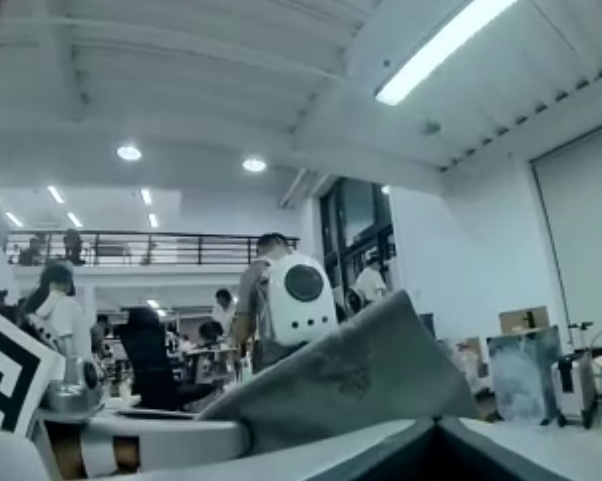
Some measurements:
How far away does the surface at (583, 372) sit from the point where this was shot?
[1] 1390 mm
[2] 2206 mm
1
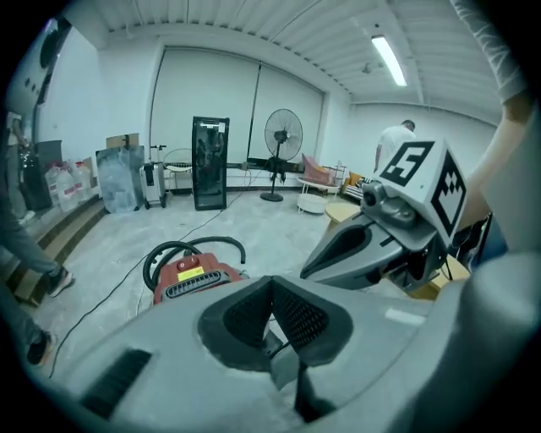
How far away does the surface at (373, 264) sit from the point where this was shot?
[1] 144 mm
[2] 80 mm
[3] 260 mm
2
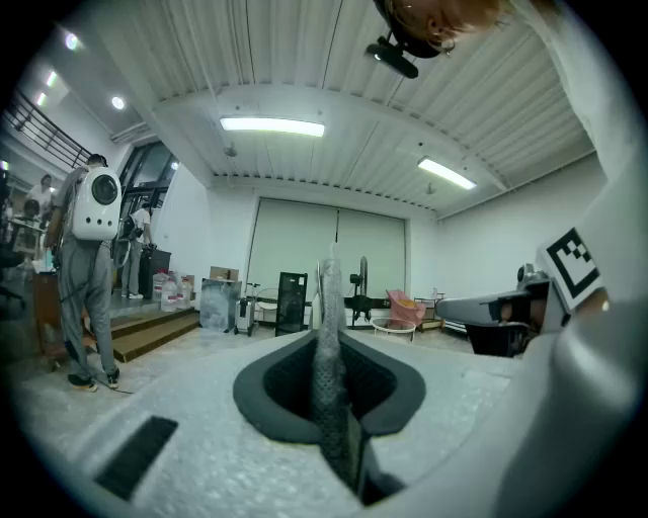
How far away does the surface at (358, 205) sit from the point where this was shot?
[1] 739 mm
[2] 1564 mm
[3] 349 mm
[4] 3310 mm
4
